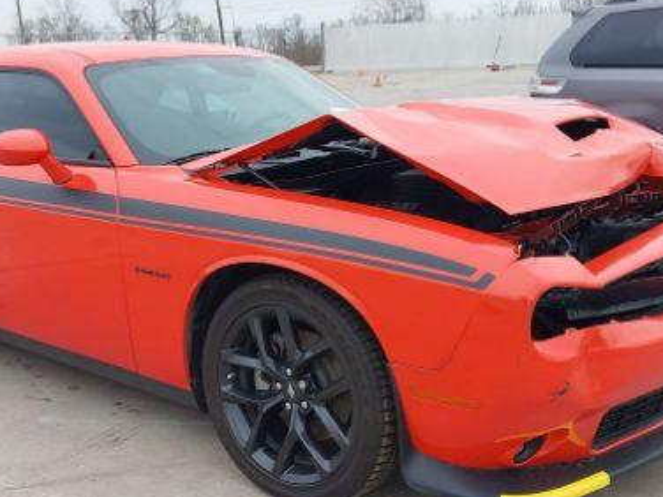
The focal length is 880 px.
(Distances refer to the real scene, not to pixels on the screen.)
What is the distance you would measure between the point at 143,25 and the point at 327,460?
214 ft

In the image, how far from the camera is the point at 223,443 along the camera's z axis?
9.64ft

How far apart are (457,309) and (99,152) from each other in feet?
5.12

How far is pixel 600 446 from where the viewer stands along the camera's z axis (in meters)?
2.51

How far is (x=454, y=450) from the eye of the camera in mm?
2376

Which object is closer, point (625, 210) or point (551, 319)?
point (551, 319)

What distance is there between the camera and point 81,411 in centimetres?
353

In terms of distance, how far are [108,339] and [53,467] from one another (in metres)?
0.51

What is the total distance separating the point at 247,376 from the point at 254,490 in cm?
39

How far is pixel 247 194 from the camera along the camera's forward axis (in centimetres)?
274

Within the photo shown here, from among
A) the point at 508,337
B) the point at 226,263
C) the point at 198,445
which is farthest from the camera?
the point at 198,445

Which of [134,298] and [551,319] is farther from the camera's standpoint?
[134,298]

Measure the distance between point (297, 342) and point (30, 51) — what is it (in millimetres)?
1933

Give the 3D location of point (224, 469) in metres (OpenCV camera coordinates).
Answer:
(-0.37, 0.78, 3.02)

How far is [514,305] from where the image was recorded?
2.20 m

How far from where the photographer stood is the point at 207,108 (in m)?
3.51

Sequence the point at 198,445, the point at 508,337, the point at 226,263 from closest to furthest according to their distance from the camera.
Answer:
the point at 508,337
the point at 226,263
the point at 198,445

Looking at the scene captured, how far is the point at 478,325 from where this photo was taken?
7.34 feet

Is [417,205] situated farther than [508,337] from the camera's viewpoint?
Yes

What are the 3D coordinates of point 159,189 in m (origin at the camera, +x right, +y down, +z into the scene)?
(-0.58, -0.20, 2.93)

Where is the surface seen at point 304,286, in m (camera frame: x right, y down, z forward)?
(-0.08, 0.11, 2.58)

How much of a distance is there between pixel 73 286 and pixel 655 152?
2090 millimetres

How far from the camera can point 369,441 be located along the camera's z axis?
8.15 feet
